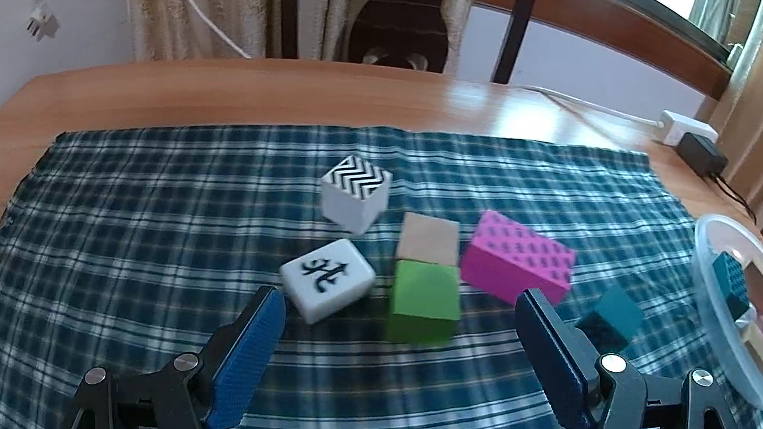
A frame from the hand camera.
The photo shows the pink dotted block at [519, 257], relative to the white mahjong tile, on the right.
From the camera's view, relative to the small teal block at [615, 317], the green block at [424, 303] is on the left.
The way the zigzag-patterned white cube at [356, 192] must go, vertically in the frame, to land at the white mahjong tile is down.
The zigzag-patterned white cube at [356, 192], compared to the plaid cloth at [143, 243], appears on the right side in the image.
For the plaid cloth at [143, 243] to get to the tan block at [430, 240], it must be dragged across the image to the right.
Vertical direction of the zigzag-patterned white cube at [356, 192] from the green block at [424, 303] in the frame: up
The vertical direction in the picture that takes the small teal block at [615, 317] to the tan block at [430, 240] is up.
